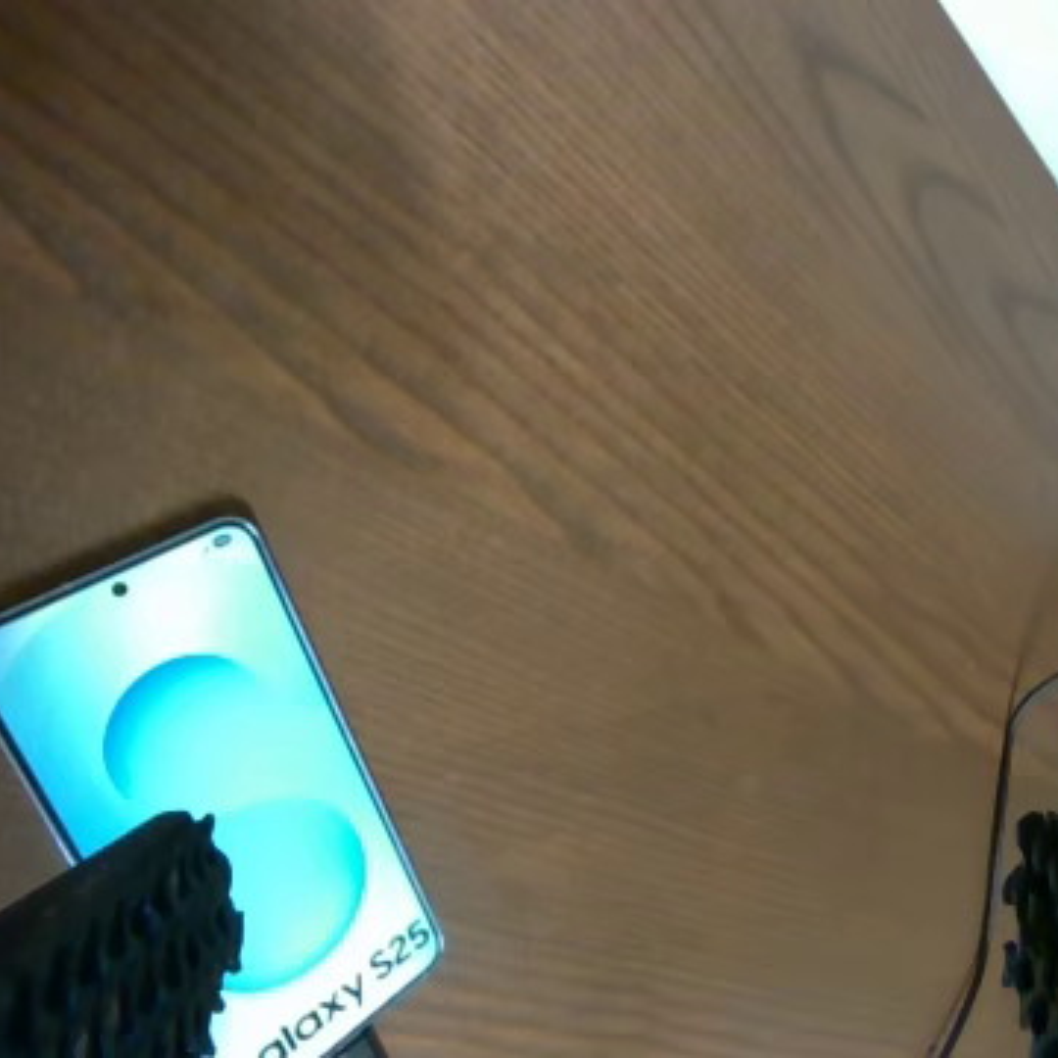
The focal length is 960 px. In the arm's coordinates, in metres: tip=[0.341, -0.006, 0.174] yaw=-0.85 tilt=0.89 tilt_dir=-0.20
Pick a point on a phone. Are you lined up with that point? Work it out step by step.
Phone: pixel (145, 677)
Spot straight below the gripper: (106, 687)
Error right in the image ≈ 0.008 m
Error up in the image ≈ 0.002 m
Image right, in the arm's axes = (cos(yaw), sin(yaw)) = (cos(-0.85), sin(-0.85)) = (0.660, -0.751)
Image up, in the arm's axes = (-sin(yaw), cos(yaw)) = (0.751, 0.660)
Move = error right × image right + error up × image up = 0.008 × (0.660, -0.751) + 0.002 × (0.751, 0.660) = (0.007, -0.005) m
New position = tip + move = (0.341, -0.006) + (0.007, -0.005) = (0.348, -0.011) m
Length of the move = √(0.007² + (-0.005)²) = 0.009 m
Lined up (within 0.02 m)? 0.009 < 0.02, so yes
